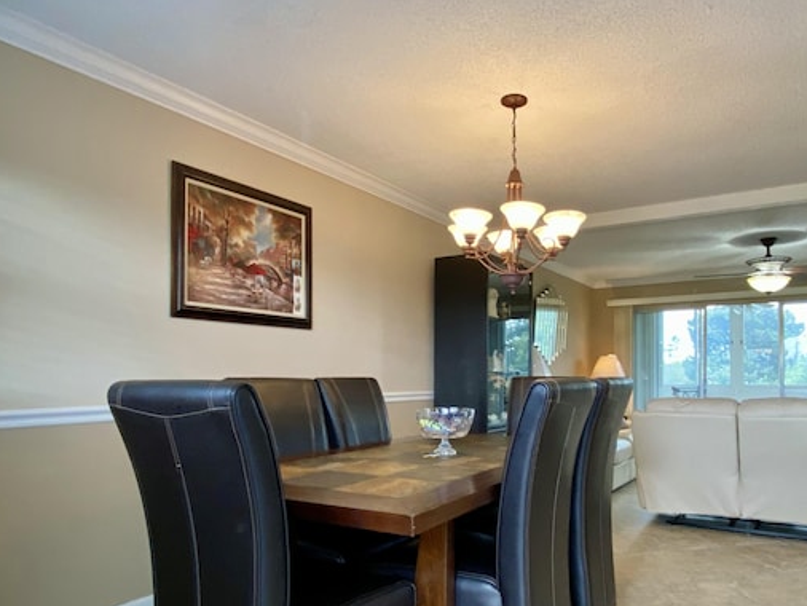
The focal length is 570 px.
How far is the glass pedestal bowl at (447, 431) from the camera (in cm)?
220.5
